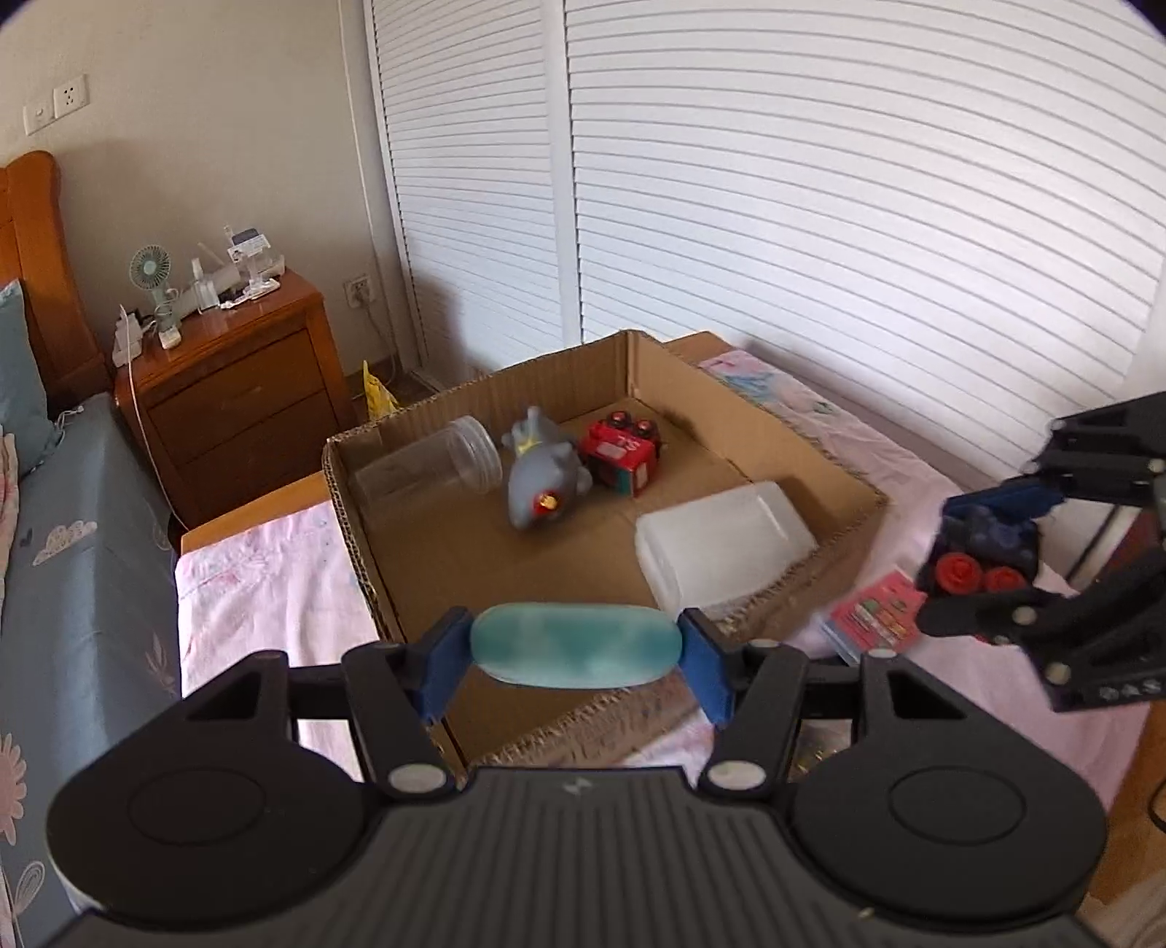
Query: Give the position of the toy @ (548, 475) in the camera frame (x forward, y left, z up), in millimetres.
Result: (313, 15, 8)
